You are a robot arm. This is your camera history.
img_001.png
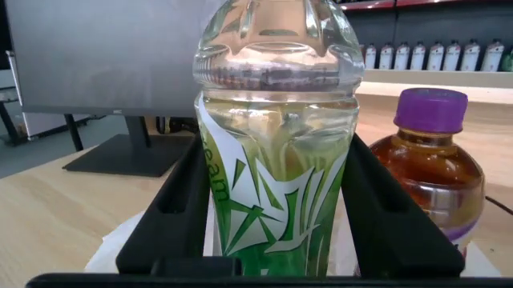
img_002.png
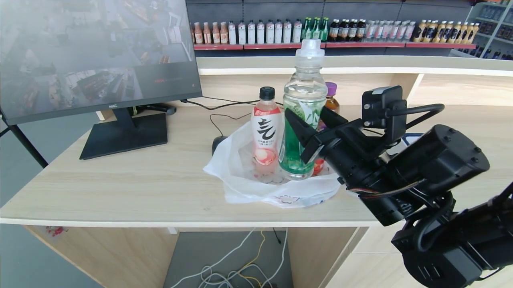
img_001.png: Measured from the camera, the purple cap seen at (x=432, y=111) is 11 cm away.
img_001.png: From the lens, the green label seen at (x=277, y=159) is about 9 cm away.
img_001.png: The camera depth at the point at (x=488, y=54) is 147 cm.
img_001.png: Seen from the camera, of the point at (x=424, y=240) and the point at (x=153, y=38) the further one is the point at (x=153, y=38).
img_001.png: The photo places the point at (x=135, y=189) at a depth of 46 cm.
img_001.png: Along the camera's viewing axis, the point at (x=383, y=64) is 167 cm out.
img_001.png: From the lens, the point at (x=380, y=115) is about 45 cm away.
